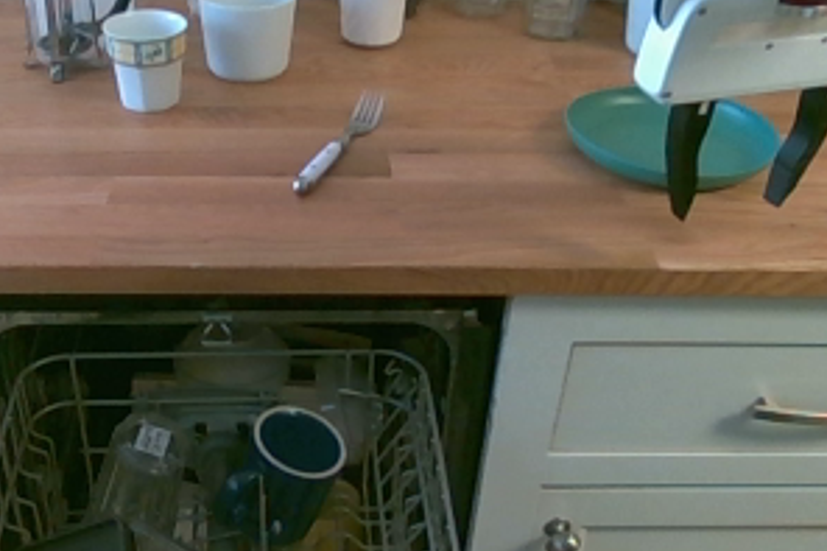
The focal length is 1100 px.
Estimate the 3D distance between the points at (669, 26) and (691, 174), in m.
0.120
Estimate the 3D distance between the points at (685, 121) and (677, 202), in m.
0.066
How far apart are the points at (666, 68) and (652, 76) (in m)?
0.011
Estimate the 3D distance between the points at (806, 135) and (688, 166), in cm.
9.4
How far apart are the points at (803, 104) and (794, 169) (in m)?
0.046
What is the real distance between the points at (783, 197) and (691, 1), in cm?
20.3
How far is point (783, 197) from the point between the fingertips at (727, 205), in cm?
4.2
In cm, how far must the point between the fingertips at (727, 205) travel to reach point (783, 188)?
4.2
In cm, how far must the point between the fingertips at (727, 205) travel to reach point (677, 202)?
5.0
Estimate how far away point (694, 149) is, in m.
0.771
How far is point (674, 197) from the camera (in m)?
0.805
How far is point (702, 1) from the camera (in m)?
0.695
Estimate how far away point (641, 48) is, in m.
0.734
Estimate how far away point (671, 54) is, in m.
0.711
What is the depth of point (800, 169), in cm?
80.8
